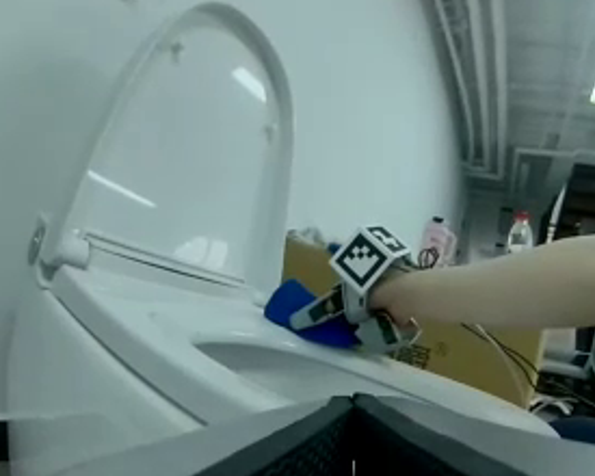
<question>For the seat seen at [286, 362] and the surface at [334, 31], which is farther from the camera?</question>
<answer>the surface at [334, 31]</answer>
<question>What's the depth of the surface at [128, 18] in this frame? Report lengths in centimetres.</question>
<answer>55.2 centimetres</answer>
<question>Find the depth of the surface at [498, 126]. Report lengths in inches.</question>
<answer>106.6 inches</answer>
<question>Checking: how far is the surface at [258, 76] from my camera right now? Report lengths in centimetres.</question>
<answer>65.0 centimetres</answer>
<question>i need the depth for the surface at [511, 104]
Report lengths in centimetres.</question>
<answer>273.1 centimetres</answer>
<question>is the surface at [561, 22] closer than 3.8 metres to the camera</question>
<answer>yes</answer>
